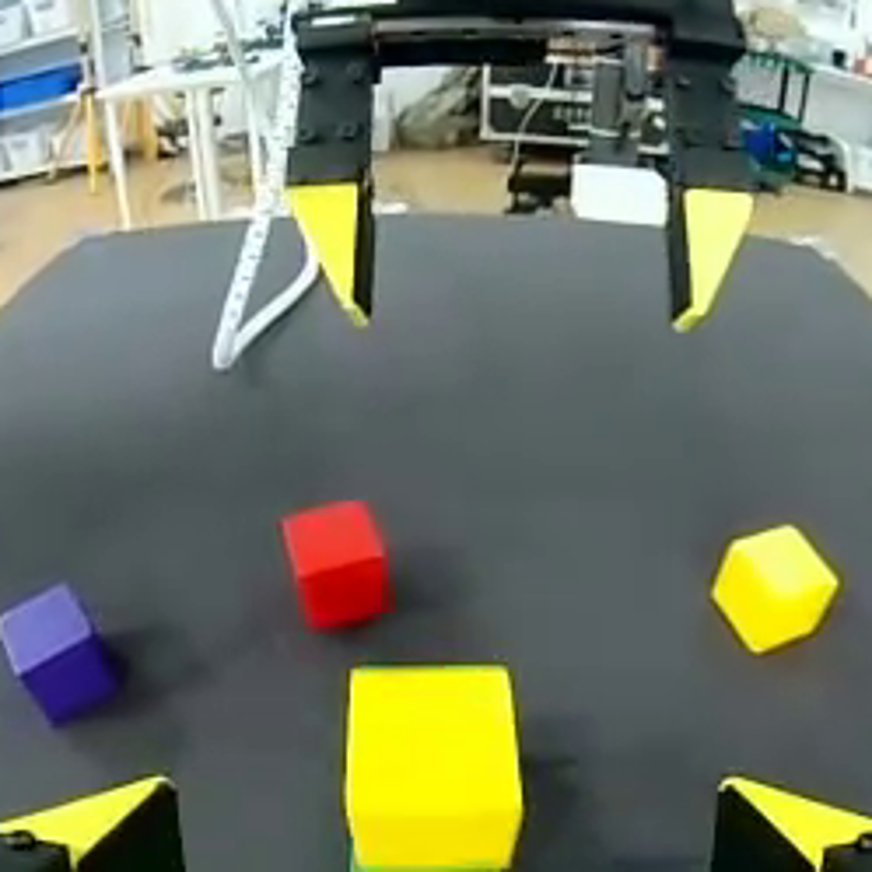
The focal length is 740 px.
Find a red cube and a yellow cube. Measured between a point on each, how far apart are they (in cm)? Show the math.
Red cube: pixel (337, 558), depth ≈ 24.5 cm
Yellow cube: pixel (432, 765), depth ≈ 12.4 cm
Difference across the image ≈ 5.0 cm
Depth difference = 24.5 − 12.4 = 12.1 cm
Total distance = √(difference across the image² + depth difference²) = √(5.0² + 12.1²) = 13.1 cm
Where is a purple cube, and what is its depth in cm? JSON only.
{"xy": [50, 642], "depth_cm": 20.9}
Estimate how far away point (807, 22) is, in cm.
323.8
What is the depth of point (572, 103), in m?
3.09
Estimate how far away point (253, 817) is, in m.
0.20
